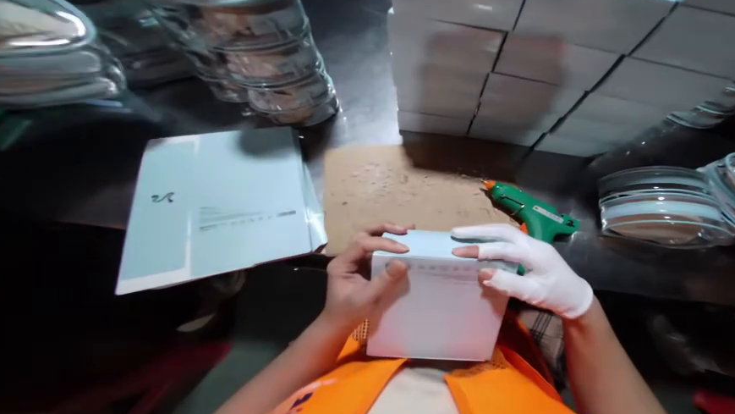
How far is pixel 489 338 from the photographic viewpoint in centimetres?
27.7

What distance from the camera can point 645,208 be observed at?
0.301 metres

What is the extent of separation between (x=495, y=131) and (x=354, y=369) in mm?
483

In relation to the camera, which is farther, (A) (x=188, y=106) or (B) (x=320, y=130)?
(A) (x=188, y=106)

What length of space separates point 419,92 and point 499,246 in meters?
0.324

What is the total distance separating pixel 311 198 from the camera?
0.452m

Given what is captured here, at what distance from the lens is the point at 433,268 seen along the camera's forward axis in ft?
0.829

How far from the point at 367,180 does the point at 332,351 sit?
0.302 m

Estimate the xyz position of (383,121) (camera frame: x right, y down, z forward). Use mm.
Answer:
(31, -229, 542)

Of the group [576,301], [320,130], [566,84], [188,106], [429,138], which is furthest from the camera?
[188,106]

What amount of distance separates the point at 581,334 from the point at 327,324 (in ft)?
0.821

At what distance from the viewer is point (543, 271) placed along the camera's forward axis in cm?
22.5

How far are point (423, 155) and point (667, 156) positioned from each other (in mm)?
639

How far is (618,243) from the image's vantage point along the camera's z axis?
1.178ft

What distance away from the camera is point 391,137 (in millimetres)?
516

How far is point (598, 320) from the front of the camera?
0.747ft

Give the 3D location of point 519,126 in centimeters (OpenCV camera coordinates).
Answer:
(25.4, -18.5, 40.0)

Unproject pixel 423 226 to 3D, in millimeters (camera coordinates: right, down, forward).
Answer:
(86, 42, 420)

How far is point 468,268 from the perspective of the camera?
0.244 metres

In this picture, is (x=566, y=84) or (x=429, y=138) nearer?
(x=566, y=84)

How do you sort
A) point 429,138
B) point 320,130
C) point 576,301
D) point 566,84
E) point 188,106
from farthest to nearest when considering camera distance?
point 188,106 → point 320,130 → point 429,138 → point 566,84 → point 576,301

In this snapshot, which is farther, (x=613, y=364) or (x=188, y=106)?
(x=188, y=106)

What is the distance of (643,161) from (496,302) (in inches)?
28.21
